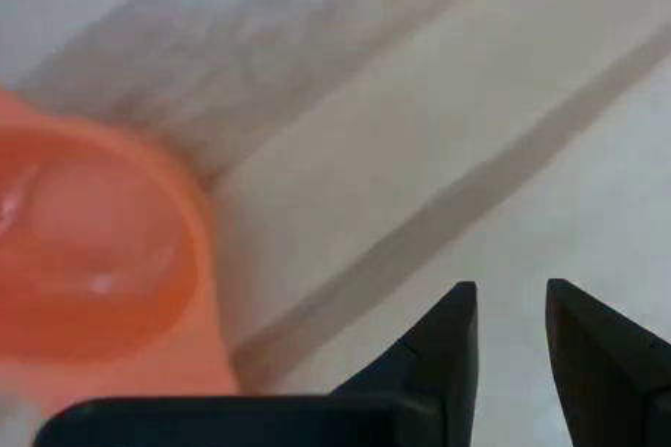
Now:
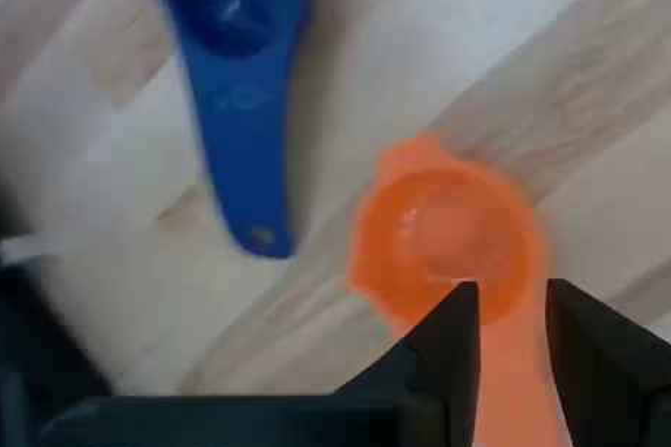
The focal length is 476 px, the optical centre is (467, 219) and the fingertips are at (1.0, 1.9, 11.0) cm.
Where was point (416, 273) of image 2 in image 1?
[25, 282]
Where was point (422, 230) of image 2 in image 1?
[28, 223]
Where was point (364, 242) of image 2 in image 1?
out of view
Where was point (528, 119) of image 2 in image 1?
[195, 71]
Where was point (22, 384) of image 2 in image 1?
out of view
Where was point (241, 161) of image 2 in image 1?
out of view
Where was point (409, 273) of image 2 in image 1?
[16, 283]
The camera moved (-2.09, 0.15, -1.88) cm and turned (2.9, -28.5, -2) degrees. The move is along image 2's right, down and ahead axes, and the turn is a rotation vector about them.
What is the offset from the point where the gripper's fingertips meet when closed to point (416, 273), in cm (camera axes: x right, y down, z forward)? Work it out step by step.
Match in image 1: (25, 282)
Lens distortion: small
Corrected for the turn = (25, 282) rotated by (-2.9, 28.5, 2) degrees = (342, 280)
Shift in x = 342 - 416 = -74 px
Pixels from centre = 342 - 467 = -125 px
Depth = (focal length · move right - pixels from centre · move ahead) / shift = (476 · (-2.09) - (-125) · (-1.88)) / (-74) = (-994.84 - 235) / (-74) = -1229.84 / (-74) = 16.6 cm
Right of the camera = (x - centre x) · depth / focal length = (416 - 467) · 16.6 / 476 = -1.8 cm
Down from the camera = (y - centre y) · depth / focal length = (273 - 219) · 16.6 / 476 = 1.9 cm
Offset = (right, down, depth) - fingertips = (-1.8, 1.9, 16.6) - (1.0, 1.9, 11.0) = (-2.8, 0.0, 5.6) cm
If I closed now, would that point be between the fingertips? no
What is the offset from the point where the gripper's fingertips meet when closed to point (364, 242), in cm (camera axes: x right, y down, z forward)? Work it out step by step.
Match in image 1: out of view, so can't triangulate
Estimated depth ≈ 15.8 cm
Right of the camera = (x - centre x) · depth / focal length = (364 - 467) · 15.8 / 476 = -3.4 cm
Down from the camera = (y - centre y) · depth / focal length = (242 - 219) · 15.8 / 476 = 0.8 cm
Offset = (right, down, depth) - fingertips = (-3.4, 0.8, 15.8) - (1.0, 1.9, 11.0) = (-4.4, -1.1, 4.8) cm
If I closed now, would that point be between the fingertips? no
